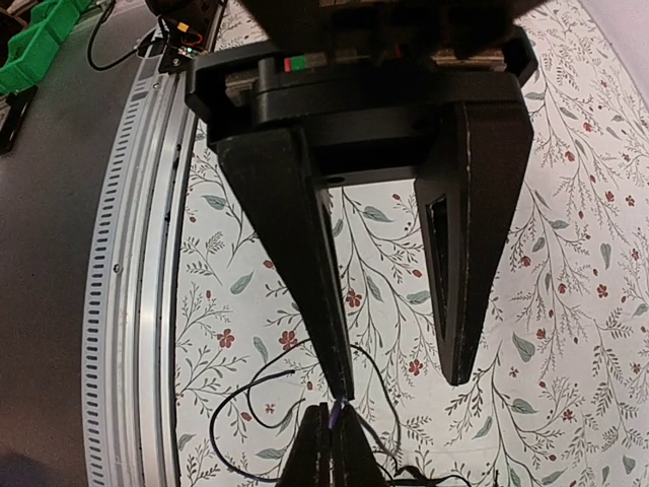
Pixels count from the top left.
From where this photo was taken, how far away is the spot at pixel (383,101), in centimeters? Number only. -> 7
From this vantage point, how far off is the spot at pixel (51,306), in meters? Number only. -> 0.34
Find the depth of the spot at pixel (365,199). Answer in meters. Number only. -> 0.36
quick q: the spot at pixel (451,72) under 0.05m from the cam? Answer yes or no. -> no
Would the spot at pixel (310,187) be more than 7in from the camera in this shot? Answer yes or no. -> no
